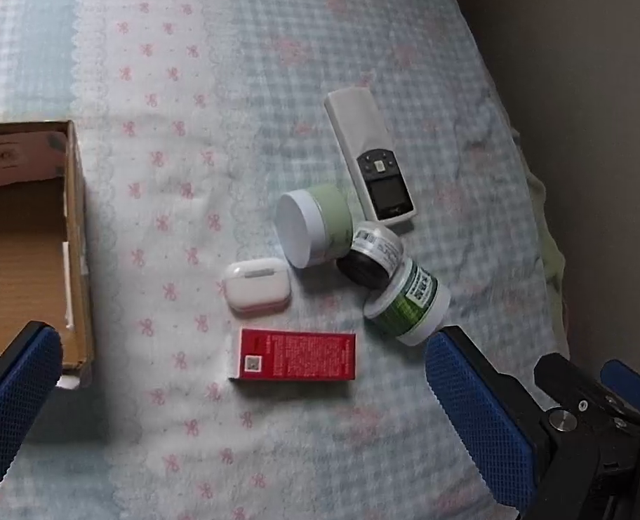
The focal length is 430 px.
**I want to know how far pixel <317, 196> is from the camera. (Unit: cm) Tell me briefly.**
In this image, the depth of pixel <317, 196> is roughly 36.5 centimeters.

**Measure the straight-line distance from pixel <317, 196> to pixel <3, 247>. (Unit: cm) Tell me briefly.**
Taking depth into account, pixel <317, 196> and pixel <3, 247> are 27.5 centimeters apart.

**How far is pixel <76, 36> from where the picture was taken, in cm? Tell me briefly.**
Seen from the camera, pixel <76, 36> lies at a depth of 34.6 centimeters.

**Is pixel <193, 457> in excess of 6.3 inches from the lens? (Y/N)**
Y

